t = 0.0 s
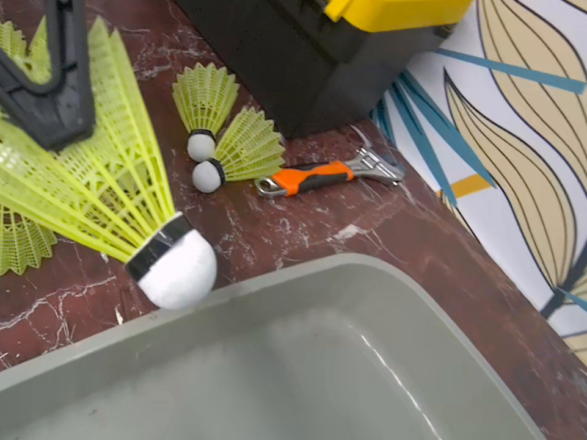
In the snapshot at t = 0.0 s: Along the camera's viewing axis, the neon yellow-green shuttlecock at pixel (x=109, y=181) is 11.3 centimeters out.
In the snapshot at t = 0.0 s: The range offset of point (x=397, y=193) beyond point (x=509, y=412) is 21.0 centimeters.
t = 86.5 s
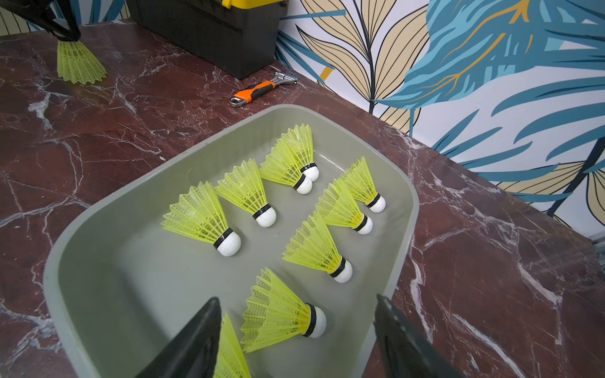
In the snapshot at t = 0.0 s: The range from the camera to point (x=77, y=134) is 10.3 centimeters.
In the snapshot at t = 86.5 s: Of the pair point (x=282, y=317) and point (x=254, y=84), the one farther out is point (x=254, y=84).
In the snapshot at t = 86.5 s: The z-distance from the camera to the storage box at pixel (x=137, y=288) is 21.1 centimeters.
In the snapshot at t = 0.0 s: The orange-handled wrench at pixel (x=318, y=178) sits 44.2 centimeters from the camera.
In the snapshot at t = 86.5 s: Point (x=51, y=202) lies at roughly 24.4 centimeters from the camera.
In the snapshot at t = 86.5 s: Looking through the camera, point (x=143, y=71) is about 42.1 centimeters away.
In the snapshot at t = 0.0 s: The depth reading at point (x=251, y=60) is 47.8 centimeters.
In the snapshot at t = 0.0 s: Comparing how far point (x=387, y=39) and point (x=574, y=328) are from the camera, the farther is point (x=574, y=328).
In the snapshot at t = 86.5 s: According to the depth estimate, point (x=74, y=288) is 16.2 centimeters from the camera.
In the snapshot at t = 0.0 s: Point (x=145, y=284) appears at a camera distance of 11.9 centimeters.
